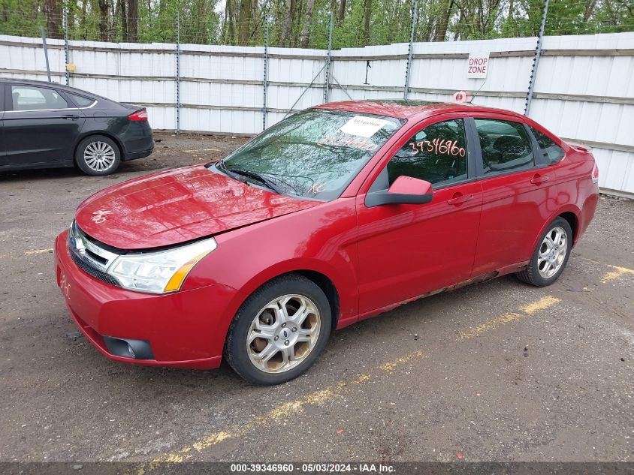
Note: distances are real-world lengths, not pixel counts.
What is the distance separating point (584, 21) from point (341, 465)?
1001 centimetres

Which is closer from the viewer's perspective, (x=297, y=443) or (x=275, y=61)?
(x=297, y=443)

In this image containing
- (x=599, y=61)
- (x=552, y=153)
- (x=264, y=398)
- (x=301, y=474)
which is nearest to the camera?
(x=301, y=474)

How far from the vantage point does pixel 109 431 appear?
2.61 metres

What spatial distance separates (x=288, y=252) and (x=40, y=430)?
1.55 meters

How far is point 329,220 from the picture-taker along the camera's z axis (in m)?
3.00

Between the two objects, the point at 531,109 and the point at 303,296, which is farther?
the point at 531,109

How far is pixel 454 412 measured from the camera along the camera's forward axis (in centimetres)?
290

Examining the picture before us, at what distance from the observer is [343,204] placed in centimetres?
309

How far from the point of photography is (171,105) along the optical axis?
14.1m

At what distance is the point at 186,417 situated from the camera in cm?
276

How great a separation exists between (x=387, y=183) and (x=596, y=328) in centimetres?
216

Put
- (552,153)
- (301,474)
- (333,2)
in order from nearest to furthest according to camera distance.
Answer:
(301,474) → (552,153) → (333,2)

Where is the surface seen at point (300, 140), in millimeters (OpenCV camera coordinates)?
(-125, -716, 3793)

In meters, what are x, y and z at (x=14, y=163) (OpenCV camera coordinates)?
(-4.50, -1.11, 7.64)

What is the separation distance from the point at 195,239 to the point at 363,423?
133cm

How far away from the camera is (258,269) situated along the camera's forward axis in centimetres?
270

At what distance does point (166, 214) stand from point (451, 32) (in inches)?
570

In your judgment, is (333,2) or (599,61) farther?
(333,2)

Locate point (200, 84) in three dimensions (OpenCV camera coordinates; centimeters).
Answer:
(-315, -416, 1392)

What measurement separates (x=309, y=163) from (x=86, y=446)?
82.8 inches

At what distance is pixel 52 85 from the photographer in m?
7.90

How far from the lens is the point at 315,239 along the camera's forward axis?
2930 mm
